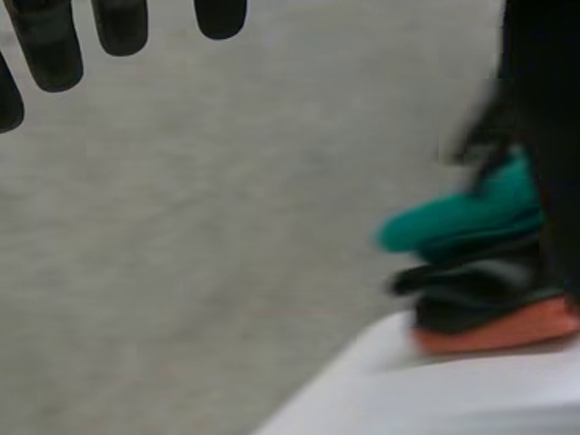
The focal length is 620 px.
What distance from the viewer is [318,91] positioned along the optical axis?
3.555 ft

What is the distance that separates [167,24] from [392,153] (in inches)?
19.11

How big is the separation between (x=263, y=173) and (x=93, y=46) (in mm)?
299

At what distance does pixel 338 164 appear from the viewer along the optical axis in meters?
1.060

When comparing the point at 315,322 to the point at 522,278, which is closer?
the point at 522,278

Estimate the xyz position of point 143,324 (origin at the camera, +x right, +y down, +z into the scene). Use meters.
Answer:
(-0.175, 0.128, 0.722)

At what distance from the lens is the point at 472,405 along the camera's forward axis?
0.530 meters

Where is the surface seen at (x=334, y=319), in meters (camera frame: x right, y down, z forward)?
(0.066, 0.157, 0.941)

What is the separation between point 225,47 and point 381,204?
38.0 centimetres

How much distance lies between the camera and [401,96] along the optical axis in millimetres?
1254

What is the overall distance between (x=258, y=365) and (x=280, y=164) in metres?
0.318

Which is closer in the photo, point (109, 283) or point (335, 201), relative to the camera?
point (109, 283)

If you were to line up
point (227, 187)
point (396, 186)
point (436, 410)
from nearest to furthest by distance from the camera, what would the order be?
point (436, 410) < point (227, 187) < point (396, 186)

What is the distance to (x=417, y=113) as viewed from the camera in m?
1.274

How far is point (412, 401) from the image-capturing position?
59.4 cm

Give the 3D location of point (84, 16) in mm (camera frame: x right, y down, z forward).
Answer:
(-268, -261, 798)

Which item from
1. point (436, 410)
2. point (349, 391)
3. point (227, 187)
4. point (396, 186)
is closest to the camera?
point (436, 410)

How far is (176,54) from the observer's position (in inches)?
35.15

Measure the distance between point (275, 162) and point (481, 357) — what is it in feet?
1.516

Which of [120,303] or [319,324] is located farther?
[319,324]

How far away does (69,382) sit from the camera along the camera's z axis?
0.640 meters

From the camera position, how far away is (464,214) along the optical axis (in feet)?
1.953

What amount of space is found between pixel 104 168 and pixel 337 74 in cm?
53.1
